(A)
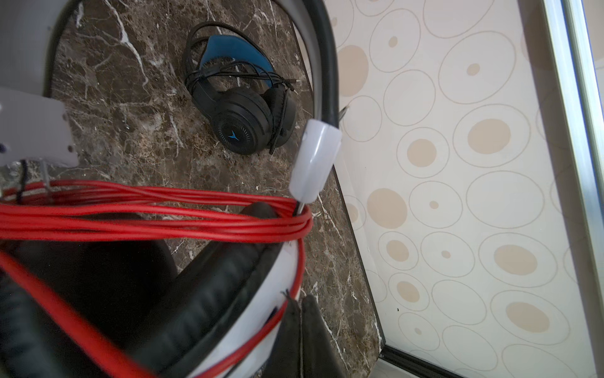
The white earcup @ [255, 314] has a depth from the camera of 9.0 centimetres.
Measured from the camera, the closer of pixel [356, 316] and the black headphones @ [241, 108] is the black headphones @ [241, 108].
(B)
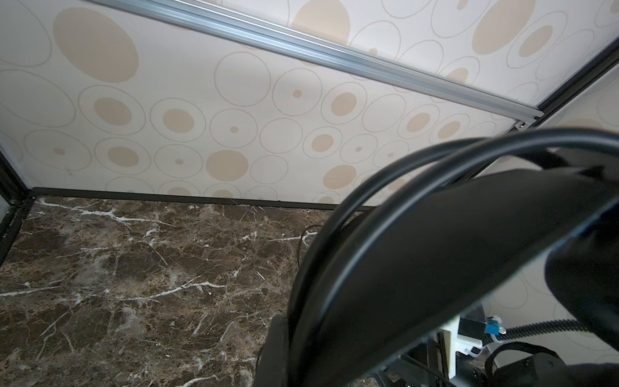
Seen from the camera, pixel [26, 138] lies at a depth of 42.5 centimetres.
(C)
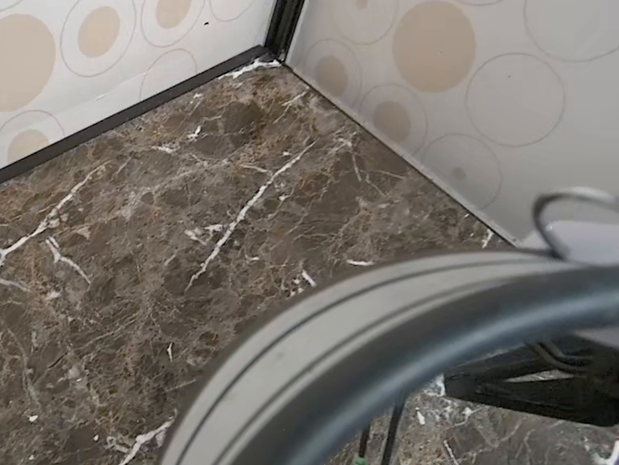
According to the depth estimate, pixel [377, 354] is 7.1 centimetres from the camera.
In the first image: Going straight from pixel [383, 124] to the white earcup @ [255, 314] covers 49.6 centimetres.
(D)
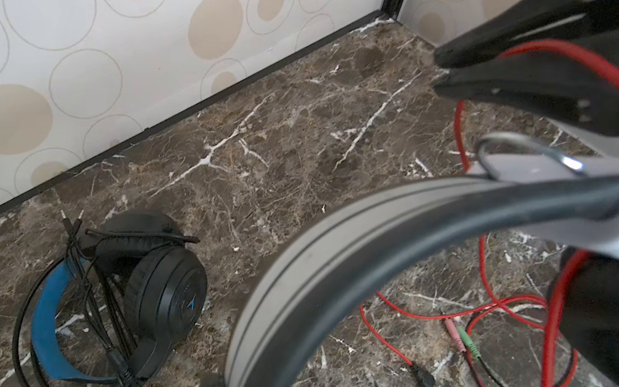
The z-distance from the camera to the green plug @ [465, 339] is 45.4 centimetres.
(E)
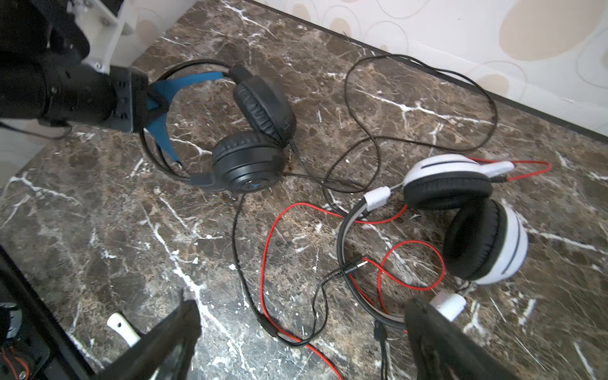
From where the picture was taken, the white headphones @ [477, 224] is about 24.2 centimetres away.
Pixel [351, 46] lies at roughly 46.5 centimetres from the camera.
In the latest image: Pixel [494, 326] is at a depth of 27.9 centimetres.
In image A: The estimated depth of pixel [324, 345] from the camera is 6.6 centimetres.
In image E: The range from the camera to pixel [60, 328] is 33.1 centimetres.
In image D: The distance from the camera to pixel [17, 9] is 33.6 centimetres.
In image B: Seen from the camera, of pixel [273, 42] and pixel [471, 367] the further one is pixel [273, 42].
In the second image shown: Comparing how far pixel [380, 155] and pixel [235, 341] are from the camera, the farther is pixel [380, 155].
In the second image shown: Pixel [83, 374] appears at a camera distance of 37.3 centimetres.
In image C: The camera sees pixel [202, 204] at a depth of 60.7 centimetres.
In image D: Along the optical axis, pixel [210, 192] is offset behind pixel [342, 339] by 7.2 centimetres.
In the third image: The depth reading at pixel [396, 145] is 83.7 centimetres.
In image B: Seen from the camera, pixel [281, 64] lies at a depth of 44.3 centimetres.
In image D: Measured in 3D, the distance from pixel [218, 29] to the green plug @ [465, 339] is 53.2 centimetres.
